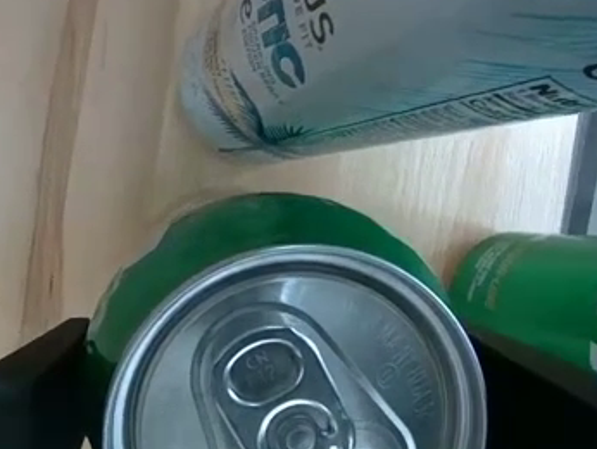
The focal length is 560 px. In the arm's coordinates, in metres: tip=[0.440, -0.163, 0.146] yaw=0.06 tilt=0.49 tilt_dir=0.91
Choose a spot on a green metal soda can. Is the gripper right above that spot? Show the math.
Green metal soda can: pixel (294, 404)
Going straight down, the gripper lands at: (285, 348)
Gap right in the picture ≈ -0.010 m
Gap up in the picture ≈ -0.003 m
Picture right, in the arm's axes = (cos(yaw), sin(yaw)) = (cos(0.06), sin(0.06)) = (0.998, 0.060)
Picture up, in the arm's axes = (-sin(yaw), cos(yaw)) = (-0.060, 0.998)
Move = gap right × picture right + gap up × picture up = -0.010 × (0.998, 0.060) + (-0.003) × (-0.060, 0.998) = (-0.010, -0.004) m
Goal = tip + move = (0.440, -0.163) + (-0.010, -0.004) = (0.430, -0.167) m
Distance to move = √((-0.010)² + (-0.004)²) = 0.011 m
Lined up (within 0.02 m)? 0.011 < 0.02, so yes
